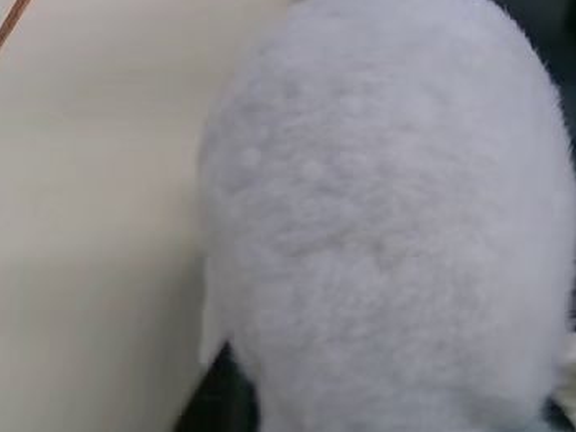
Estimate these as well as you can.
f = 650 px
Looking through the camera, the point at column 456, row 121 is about 65mm away.
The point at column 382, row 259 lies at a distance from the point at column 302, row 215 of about 9mm.
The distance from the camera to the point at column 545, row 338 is 62mm.
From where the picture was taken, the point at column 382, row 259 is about 60mm away.
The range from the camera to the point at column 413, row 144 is 64mm.
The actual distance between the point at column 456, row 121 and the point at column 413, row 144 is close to 5mm.
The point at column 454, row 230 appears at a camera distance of 60mm.
